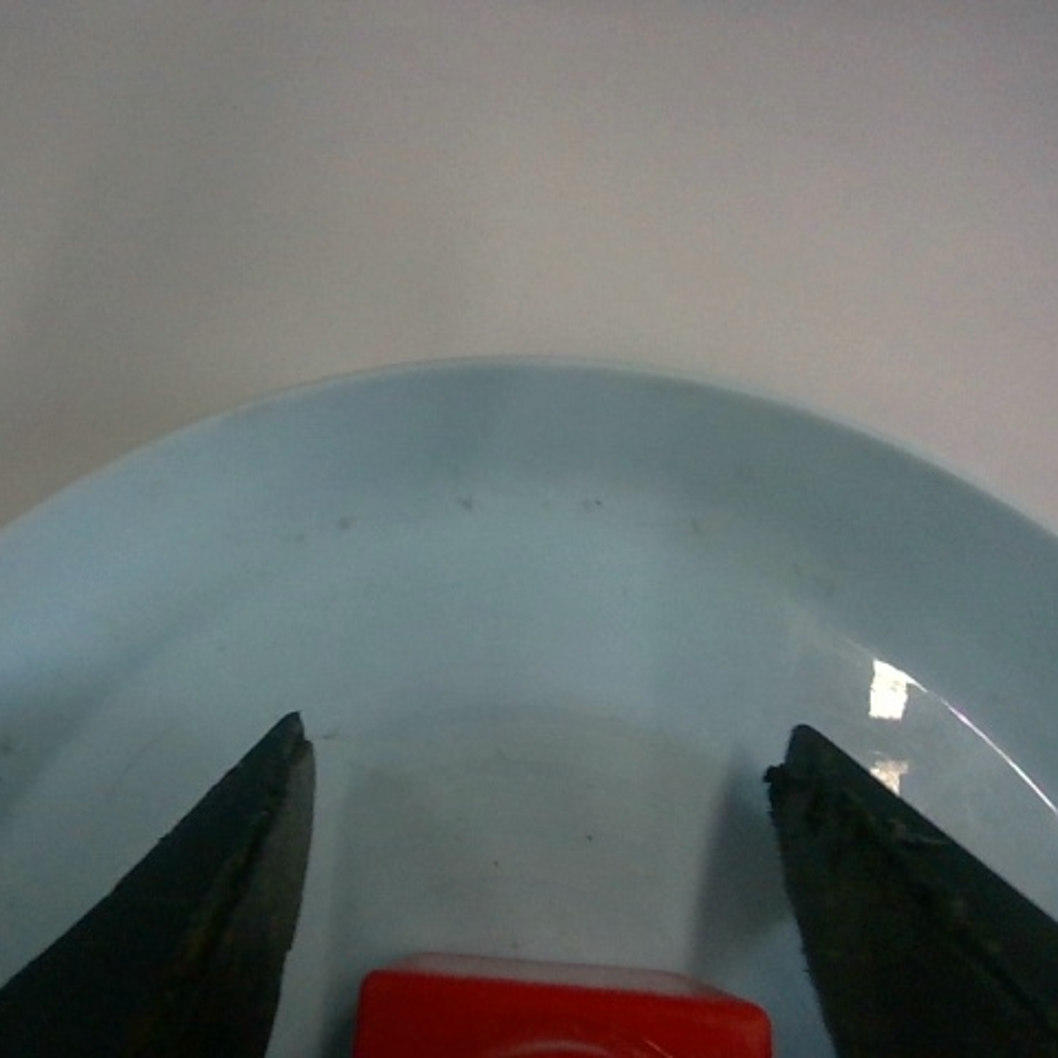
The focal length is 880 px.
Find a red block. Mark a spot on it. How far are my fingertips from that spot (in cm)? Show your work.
Where the fingertips would meet: pixel (539, 743), depth ≈ 10.1 cm
Red block: pixel (560, 1015), depth ≈ 8.9 cm
Ahead = object depth − fingertip depth = 8.9 − 10.1 = -1.2 cm
Right of the fingertips ≈ 0.1 cm
Down from the fingertips ≈ 2.5 cm
Distance = √(ahead² + right² + down²) = √((-1.2)² + 0.1² + 2.5²) = 2.8 cm
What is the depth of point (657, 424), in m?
0.117
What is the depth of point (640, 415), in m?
0.117
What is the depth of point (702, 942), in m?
0.098
